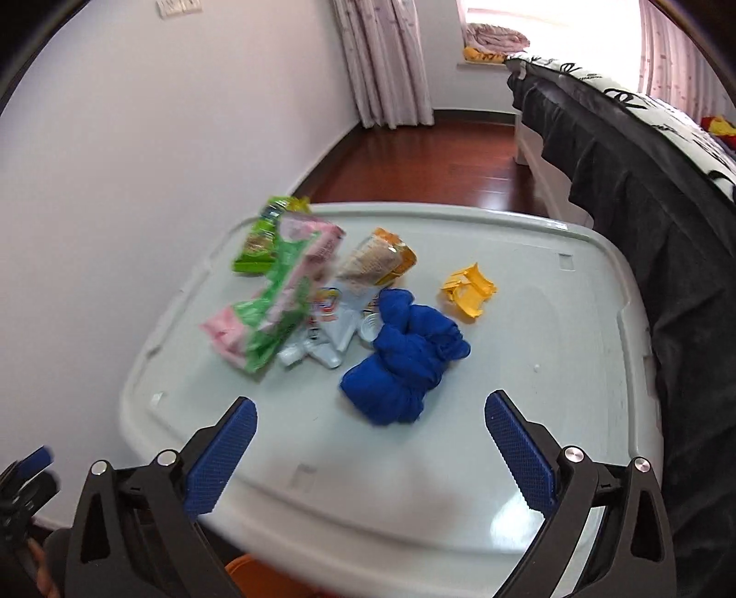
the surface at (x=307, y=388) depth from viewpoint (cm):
25
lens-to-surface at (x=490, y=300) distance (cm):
27
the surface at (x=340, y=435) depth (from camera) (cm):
22
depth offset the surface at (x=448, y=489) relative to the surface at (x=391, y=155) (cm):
-113
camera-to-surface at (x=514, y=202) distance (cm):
93
